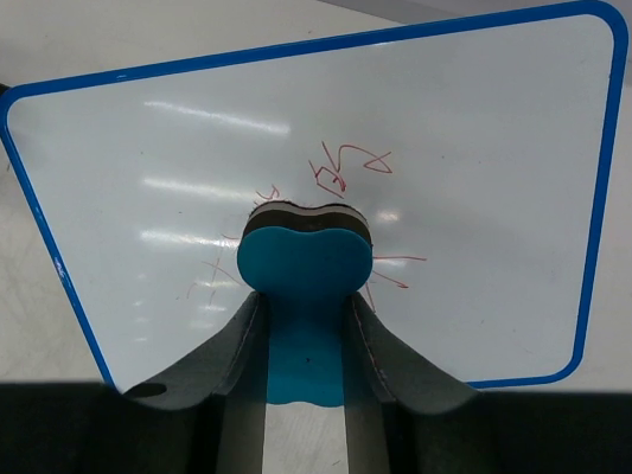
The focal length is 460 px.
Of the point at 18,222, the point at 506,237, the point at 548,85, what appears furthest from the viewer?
the point at 18,222

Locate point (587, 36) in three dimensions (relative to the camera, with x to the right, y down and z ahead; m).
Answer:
(0.122, -0.090, 0.210)

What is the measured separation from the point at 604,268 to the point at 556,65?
176mm

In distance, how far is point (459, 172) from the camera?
0.781 ft

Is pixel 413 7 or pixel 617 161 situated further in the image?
pixel 413 7

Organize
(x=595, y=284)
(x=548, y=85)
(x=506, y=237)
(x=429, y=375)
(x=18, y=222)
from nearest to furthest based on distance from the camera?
(x=429, y=375) → (x=548, y=85) → (x=506, y=237) → (x=595, y=284) → (x=18, y=222)

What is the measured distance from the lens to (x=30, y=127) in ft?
0.76

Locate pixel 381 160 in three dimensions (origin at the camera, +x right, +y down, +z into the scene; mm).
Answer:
(33, -39, 236)

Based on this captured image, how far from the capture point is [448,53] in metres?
0.21

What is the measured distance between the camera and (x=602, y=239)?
331 mm

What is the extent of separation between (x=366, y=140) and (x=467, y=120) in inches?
1.95

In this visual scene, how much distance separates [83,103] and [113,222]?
63mm

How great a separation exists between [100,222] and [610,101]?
0.873ft

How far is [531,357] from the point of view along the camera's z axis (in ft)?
0.94

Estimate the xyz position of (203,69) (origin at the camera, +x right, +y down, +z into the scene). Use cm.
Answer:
(-5.3, -7.9, 22.0)

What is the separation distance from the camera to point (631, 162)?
1.123 ft

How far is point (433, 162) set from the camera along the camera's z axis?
0.24 m

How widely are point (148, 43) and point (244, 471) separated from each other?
41.4 cm

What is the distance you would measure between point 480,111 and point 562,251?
94mm

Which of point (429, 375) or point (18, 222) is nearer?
point (429, 375)

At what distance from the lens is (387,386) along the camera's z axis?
2.98 inches

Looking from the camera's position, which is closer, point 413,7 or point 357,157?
point 357,157

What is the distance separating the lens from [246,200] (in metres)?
0.25
